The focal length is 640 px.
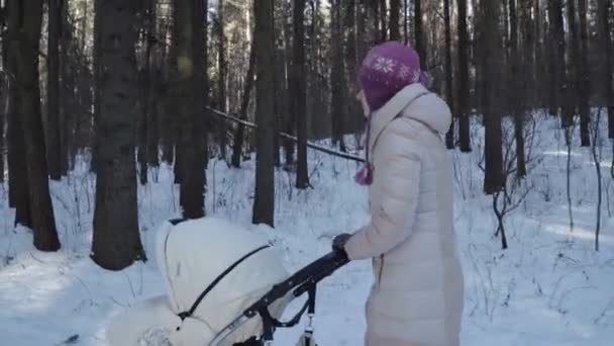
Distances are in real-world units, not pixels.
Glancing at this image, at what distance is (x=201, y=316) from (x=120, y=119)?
4587mm

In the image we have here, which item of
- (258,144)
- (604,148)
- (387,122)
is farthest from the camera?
(604,148)

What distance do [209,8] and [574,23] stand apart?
12893 millimetres

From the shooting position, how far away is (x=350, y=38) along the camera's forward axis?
2550 cm

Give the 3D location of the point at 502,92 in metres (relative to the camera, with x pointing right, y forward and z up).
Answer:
(4.05, 13.33, 1.67)

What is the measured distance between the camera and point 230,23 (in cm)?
3531

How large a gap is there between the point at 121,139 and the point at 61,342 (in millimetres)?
2599

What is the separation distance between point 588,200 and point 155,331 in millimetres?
10865

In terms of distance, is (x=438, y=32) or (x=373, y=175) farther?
(x=438, y=32)

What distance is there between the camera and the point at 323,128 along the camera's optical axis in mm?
44000

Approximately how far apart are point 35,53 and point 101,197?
2.27 meters

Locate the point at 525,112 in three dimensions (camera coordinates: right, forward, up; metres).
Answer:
(5.21, 15.33, 1.43)

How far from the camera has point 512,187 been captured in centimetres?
1245

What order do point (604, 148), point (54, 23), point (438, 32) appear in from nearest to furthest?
point (54, 23), point (604, 148), point (438, 32)

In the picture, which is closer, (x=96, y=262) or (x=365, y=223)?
(x=96, y=262)

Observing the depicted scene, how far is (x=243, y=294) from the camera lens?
2908mm

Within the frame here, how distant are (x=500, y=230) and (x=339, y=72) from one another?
17.6 metres

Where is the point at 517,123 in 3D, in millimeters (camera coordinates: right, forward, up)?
(4331, 13219, 1007)

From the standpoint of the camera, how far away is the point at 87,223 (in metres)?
10.1

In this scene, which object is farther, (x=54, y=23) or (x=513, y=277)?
(x=54, y=23)

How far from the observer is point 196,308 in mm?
2918

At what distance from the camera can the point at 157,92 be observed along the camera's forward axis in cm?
1911

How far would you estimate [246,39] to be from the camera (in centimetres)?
3616
